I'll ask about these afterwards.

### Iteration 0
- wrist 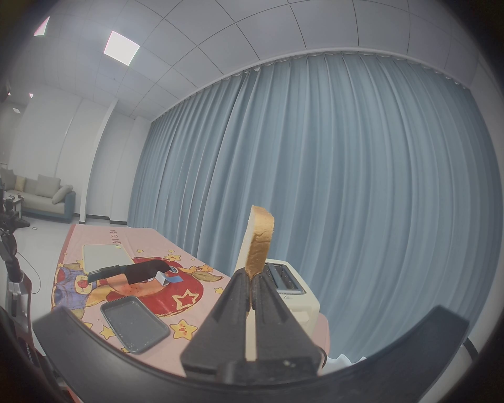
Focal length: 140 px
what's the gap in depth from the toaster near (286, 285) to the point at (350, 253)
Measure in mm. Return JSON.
{"estimate_mm": 465}
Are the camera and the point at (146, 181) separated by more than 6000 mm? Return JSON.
{"estimate": false}

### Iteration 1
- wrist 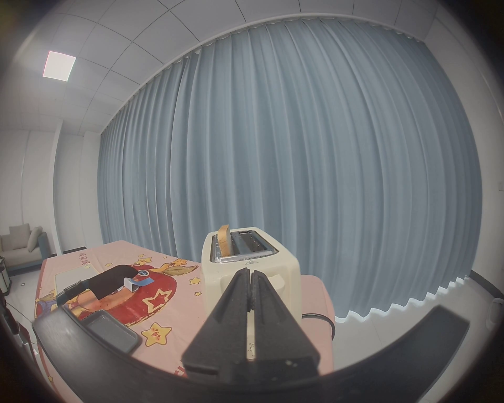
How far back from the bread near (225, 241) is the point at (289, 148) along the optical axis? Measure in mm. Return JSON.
{"estimate_mm": 617}
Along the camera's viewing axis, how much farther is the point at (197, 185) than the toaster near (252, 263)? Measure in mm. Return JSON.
{"estimate_mm": 899}
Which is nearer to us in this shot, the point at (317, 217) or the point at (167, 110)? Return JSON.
{"estimate": "point at (317, 217)"}
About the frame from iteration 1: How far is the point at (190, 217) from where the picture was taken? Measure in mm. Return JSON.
{"estimate_mm": 1069}
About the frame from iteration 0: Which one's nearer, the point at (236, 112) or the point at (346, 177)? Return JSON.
{"estimate": "point at (346, 177)"}

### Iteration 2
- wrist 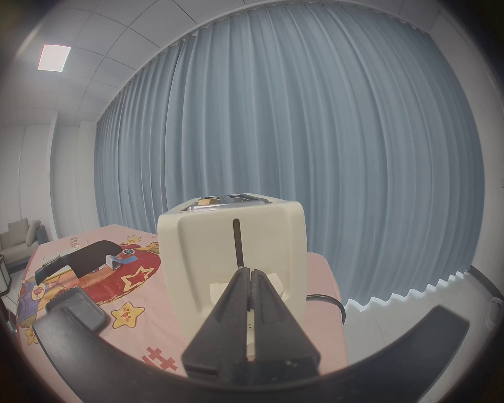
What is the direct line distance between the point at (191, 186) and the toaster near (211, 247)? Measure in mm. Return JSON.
{"estimate_mm": 1028}
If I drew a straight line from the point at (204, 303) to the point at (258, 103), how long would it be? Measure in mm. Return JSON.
{"estimate_mm": 985}
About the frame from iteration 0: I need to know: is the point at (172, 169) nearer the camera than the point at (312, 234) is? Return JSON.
{"estimate": false}
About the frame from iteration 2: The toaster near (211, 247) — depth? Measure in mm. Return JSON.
{"estimate_mm": 90}
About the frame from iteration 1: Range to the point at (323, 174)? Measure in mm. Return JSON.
{"estimate_mm": 767}
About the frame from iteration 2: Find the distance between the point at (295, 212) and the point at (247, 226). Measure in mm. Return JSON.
{"estimate_mm": 38}
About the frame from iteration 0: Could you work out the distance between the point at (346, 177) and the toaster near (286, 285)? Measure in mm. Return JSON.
{"estimate_mm": 837}
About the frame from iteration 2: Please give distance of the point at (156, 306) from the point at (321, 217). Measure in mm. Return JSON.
{"estimate_mm": 832}
